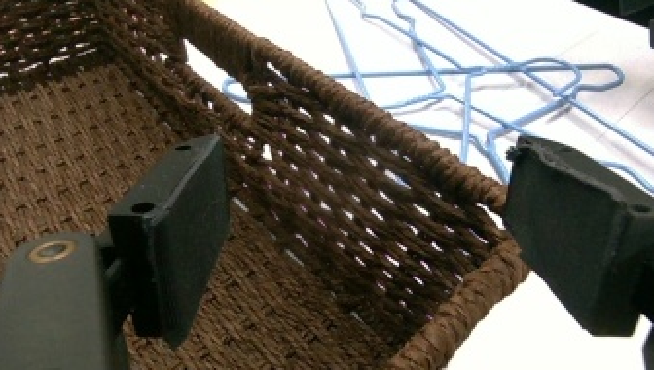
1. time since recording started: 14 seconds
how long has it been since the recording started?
it's been 14 seconds since the recording started.
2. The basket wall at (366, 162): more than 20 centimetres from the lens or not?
no
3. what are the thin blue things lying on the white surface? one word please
hangers
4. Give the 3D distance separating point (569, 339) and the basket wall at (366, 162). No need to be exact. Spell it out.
sixteen centimetres
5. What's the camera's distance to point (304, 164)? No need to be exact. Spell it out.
twenty centimetres
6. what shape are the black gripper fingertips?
they're blocky, with flat faces and straight edges.
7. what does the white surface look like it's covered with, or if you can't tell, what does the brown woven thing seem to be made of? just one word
wicker
